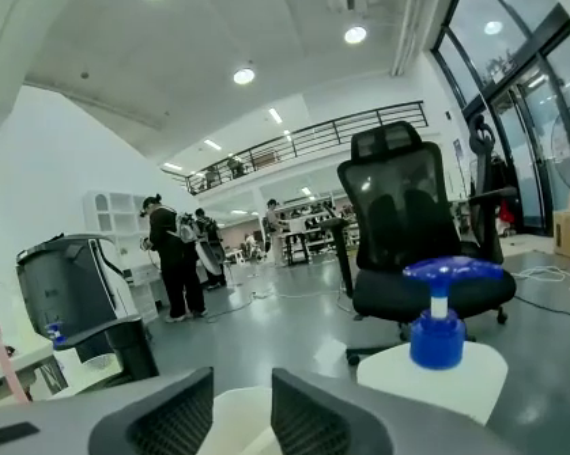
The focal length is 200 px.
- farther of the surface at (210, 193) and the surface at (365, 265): The surface at (210, 193).
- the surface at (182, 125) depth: 5.81 meters.
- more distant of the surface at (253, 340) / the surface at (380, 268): The surface at (253, 340).
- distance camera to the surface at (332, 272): 3.15 meters.
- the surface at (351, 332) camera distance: 1.24 meters.
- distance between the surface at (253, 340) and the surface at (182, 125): 6.75 meters.
